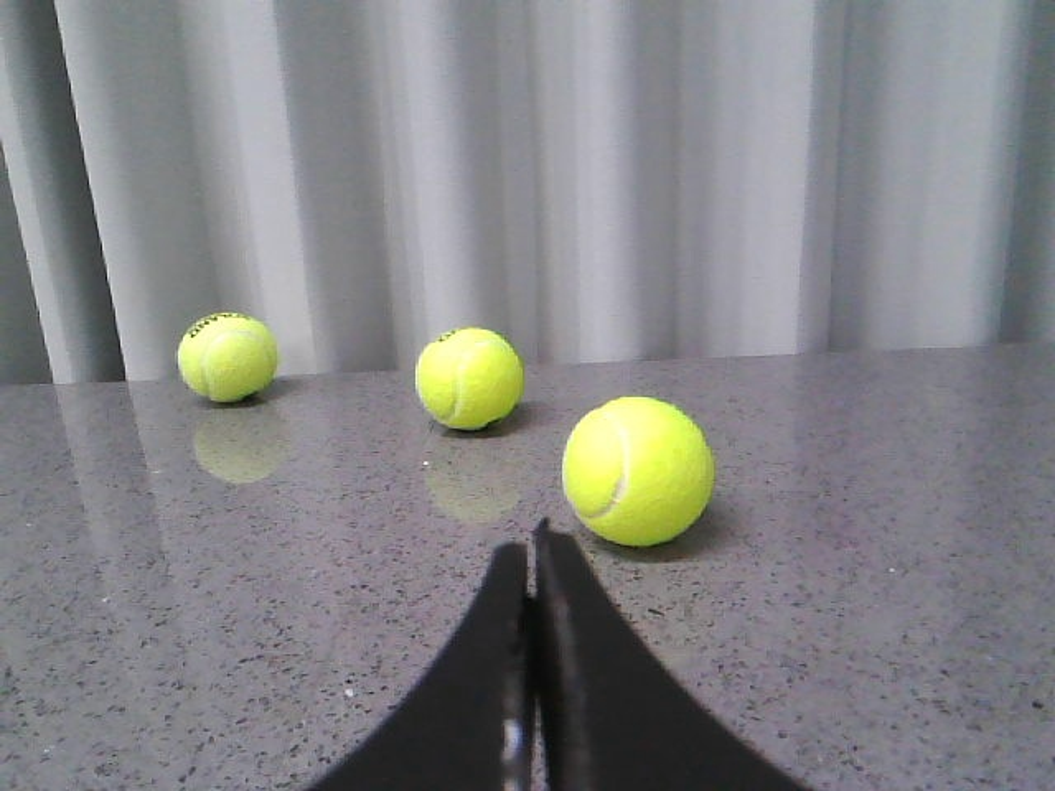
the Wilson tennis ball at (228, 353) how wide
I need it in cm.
6.9
